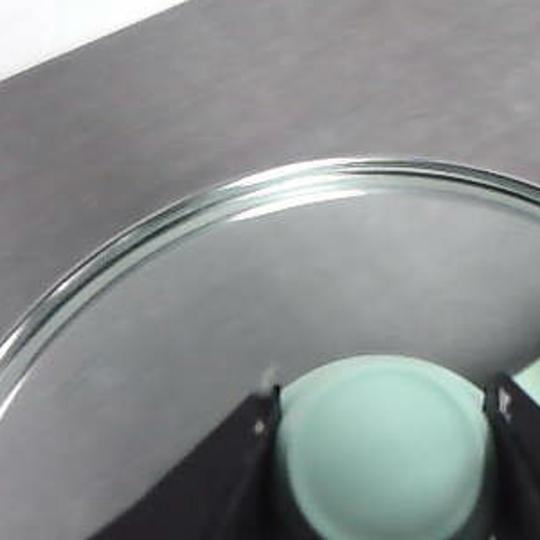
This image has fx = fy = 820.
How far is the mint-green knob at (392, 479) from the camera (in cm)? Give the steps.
Physical span ≈ 2.7 cm
Edge pixels: (276, 479), (492, 479)
Apparent span = 492 − 276 = 216 px
Depth = focal length × physical span ÷ apparent span = 820 × 2.7 ÷ 216 = 10.2 cm
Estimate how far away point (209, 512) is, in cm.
8.5
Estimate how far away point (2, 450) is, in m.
0.144
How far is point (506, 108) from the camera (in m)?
0.533
